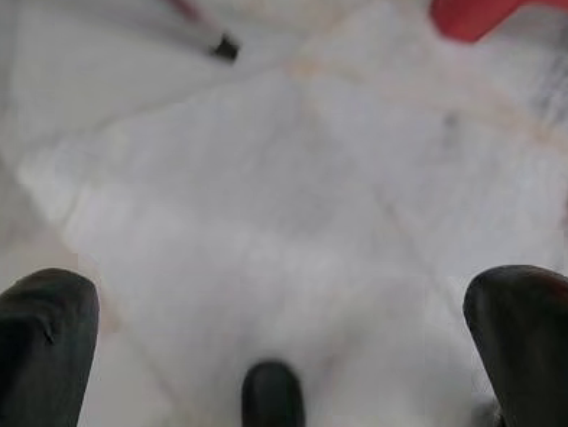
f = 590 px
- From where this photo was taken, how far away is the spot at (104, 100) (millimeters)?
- The depth is 658 mm.
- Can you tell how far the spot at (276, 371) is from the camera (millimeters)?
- Estimated at 625 mm.
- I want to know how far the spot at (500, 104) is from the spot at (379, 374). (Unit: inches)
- My estimate is 13.3 in.
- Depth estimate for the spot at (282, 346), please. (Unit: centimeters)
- Roughly 64.5 cm from the viewpoint.
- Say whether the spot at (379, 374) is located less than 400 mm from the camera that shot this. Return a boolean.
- false
